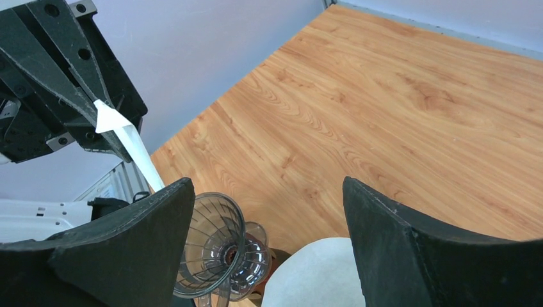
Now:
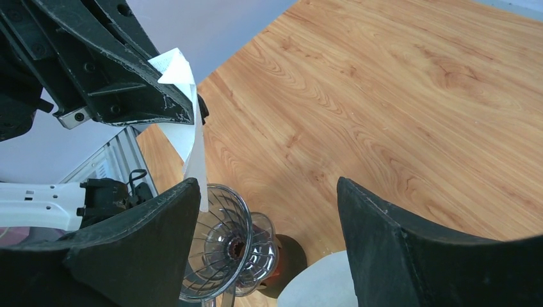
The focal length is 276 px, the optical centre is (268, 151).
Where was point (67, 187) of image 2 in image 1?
[76, 205]
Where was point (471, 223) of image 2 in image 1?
hidden
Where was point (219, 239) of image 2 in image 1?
[217, 247]
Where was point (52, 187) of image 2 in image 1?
[62, 204]
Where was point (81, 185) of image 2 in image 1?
[88, 203]
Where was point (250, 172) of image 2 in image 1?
[248, 192]
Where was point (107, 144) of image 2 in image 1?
[113, 170]
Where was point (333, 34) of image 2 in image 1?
[323, 65]
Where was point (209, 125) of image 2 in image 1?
[210, 150]
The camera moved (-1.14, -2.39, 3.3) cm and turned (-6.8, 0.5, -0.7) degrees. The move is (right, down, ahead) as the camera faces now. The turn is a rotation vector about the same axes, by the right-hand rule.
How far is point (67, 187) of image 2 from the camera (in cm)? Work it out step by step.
Same point in image 1: (76, 205)
Lens distortion: small
Without the rotation = (76, 205) rotated by (6.8, -0.5, 0.7) degrees = (75, 170)
Disparity in y = 170 − 187 = -17 px
Pixels from centre = 170 − 151 = 19 px
Depth = (focal length × move down − pixels from centre × move ahead) / disparity = (276 × (-2.39) − 19 × 3.3) / (-17) = (-659.64 − 62.7) / (-17) = -722.34 / (-17) = 42.5 cm
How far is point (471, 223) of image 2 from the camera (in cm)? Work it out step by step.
Same point in image 1: hidden, so can't triangulate
Estimated depth ≈ 35.1 cm
